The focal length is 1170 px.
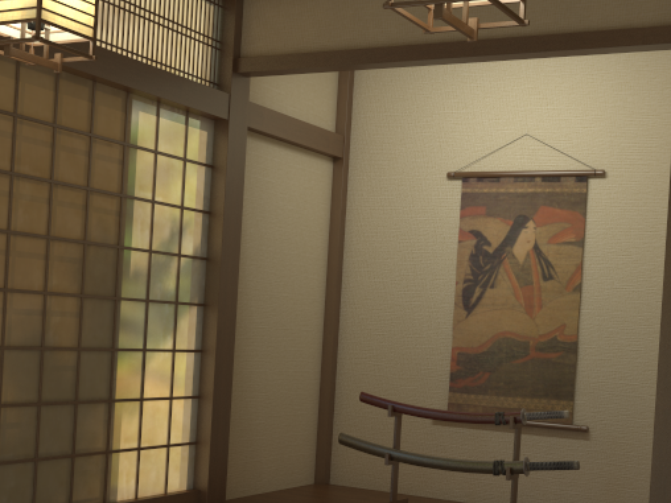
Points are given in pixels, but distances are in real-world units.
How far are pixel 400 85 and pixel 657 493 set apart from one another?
3294 millimetres

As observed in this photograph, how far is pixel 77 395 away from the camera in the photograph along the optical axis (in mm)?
5377

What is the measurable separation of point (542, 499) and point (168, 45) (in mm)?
3339

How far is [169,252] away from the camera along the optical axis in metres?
6.02

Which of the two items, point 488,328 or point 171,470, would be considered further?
point 488,328

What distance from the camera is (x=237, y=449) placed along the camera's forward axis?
21.7ft

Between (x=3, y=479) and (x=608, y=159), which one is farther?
(x=608, y=159)

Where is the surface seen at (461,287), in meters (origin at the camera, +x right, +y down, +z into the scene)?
(0.76, 0.22, 7.16)

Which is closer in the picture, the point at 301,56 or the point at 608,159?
the point at 301,56

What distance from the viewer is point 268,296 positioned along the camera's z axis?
6890 mm

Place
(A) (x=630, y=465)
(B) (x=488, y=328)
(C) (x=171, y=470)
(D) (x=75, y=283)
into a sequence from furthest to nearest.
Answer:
(B) (x=488, y=328), (A) (x=630, y=465), (C) (x=171, y=470), (D) (x=75, y=283)

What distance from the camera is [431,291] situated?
7.27m

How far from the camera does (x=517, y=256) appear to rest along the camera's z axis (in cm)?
702

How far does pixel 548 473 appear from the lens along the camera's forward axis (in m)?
6.83

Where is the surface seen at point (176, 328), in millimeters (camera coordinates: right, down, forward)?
(-833, 400, 6082)

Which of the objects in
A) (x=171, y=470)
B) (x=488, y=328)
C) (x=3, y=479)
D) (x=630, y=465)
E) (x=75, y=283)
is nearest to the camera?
(x=3, y=479)

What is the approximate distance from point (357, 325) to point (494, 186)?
1.23 meters

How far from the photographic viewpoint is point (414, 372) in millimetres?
7273

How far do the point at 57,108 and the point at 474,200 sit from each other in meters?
2.86

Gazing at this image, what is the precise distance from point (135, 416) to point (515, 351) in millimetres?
2391

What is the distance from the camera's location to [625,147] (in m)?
6.80

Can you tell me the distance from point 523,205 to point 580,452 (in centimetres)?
148

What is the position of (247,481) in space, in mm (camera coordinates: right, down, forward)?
(-509, 1336, 6721)
